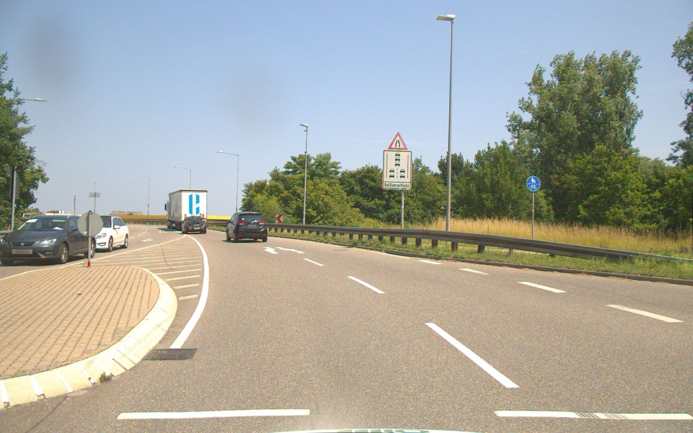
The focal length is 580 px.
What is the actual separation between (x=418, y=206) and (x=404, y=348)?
6691 cm

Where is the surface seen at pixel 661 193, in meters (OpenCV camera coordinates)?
(32.32, -1.96, 60.81)

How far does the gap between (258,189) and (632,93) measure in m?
51.7

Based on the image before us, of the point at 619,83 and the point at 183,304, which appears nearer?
the point at 183,304

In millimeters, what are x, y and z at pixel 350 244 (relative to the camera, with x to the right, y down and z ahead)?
(-78, 1363, 26506)

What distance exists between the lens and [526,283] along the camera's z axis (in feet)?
38.9

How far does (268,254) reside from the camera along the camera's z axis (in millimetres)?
20957

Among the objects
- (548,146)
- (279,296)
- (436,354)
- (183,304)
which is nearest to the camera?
(436,354)

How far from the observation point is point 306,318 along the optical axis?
8262 millimetres

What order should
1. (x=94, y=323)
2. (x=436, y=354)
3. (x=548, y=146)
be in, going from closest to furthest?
1. (x=436, y=354)
2. (x=94, y=323)
3. (x=548, y=146)

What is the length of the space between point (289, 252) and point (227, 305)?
12.4 meters

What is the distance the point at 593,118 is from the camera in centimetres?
7248

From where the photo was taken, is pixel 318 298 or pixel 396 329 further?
pixel 318 298

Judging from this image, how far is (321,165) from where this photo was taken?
71919 mm

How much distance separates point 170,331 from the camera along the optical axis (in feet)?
24.6

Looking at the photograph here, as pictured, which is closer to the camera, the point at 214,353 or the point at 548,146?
the point at 214,353

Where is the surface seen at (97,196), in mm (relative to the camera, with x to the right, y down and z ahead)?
(-23962, -1435, 54757)

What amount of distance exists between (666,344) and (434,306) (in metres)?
3.49

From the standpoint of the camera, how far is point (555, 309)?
8987mm

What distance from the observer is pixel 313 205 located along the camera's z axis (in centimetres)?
5686

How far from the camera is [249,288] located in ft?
38.7

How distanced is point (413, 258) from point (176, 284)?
313 inches

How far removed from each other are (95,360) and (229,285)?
22.5 feet
